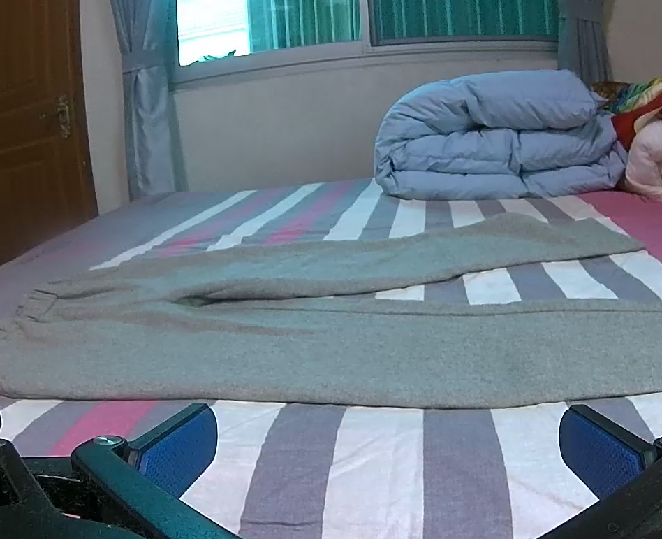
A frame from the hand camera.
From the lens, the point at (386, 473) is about 282 millimeters away.
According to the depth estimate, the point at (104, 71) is 1953 millimeters from the camera.
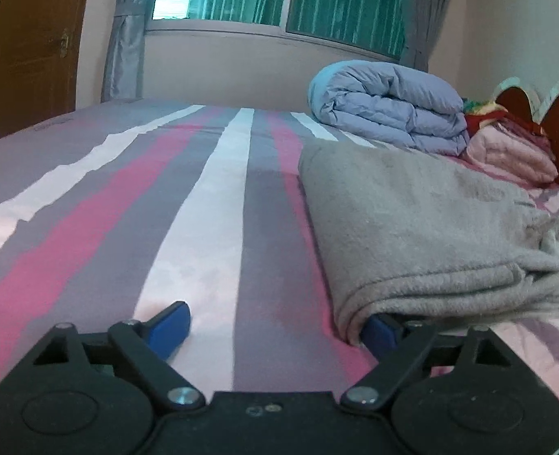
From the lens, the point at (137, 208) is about 243 millimeters away.
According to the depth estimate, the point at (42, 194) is 244 millimeters from the camera.
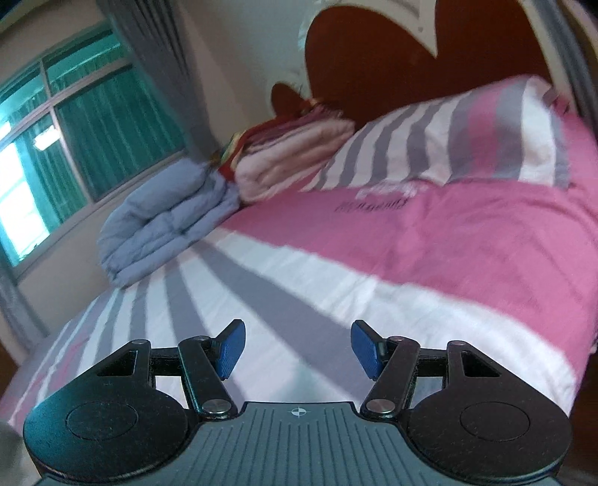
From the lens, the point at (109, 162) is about 1441 millimeters away.
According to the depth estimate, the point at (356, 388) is 163 millimeters from the camera.
